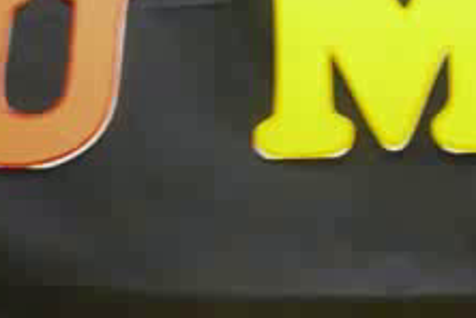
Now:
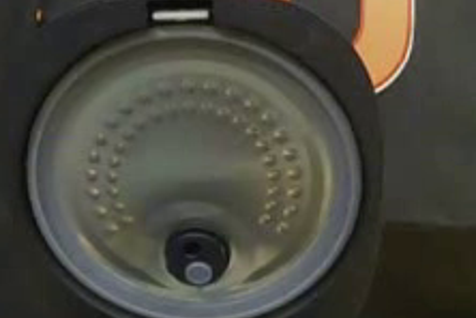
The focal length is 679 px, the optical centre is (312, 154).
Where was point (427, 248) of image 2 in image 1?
[128, 314]
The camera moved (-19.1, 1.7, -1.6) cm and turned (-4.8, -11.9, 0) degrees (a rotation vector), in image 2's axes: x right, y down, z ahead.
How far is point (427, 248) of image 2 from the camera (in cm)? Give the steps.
Match in image 1: (128, 314)
Lens distortion: too large to triangulate
Depth by eye ≈ 79.1 cm
